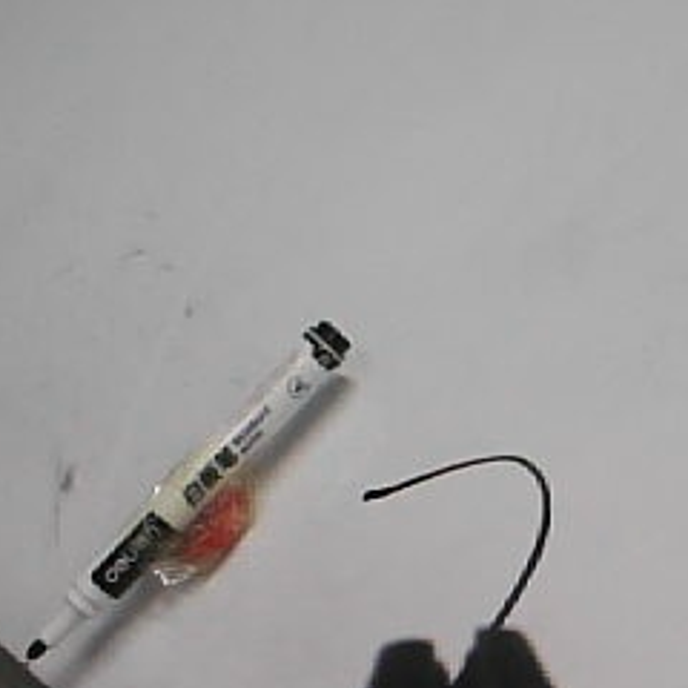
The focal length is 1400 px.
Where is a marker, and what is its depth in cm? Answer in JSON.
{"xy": [182, 494], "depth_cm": 43.0}
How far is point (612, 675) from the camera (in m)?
0.350
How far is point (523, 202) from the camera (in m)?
0.457
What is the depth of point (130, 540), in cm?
43.2
